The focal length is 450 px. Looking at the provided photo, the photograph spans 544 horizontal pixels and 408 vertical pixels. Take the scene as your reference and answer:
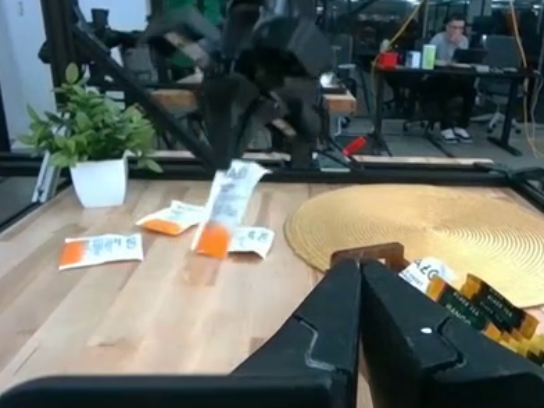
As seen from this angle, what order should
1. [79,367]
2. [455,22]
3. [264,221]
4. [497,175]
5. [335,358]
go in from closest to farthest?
[335,358], [79,367], [264,221], [497,175], [455,22]

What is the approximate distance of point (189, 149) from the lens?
2.394 feet

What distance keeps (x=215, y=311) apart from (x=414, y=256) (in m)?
0.229

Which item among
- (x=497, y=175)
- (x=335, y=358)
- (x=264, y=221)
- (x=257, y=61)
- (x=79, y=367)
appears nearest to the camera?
(x=335, y=358)

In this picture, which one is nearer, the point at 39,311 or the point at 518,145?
the point at 39,311

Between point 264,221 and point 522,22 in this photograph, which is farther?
point 522,22

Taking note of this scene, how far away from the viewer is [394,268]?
40.0 centimetres

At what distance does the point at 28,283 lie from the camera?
445 mm

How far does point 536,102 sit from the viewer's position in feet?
12.802

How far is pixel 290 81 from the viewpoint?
1.355 feet

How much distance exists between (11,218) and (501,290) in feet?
1.864

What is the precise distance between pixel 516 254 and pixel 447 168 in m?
0.286

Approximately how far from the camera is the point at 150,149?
0.656 metres

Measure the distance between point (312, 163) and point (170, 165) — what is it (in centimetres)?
23.2

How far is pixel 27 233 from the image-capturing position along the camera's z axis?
551 millimetres

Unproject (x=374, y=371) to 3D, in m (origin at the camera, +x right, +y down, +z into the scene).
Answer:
(0.020, 0.033, 0.086)

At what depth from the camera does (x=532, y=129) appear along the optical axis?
13.113ft

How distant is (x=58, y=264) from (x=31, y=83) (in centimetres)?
303.6

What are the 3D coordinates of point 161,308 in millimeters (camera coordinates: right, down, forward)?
(-94, 91, 403)

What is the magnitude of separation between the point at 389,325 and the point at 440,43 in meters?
3.969

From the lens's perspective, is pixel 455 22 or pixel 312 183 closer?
pixel 312 183

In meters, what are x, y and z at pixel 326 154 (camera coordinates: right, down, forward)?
(0.096, -0.085, 0.770)

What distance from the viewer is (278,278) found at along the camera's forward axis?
0.449m
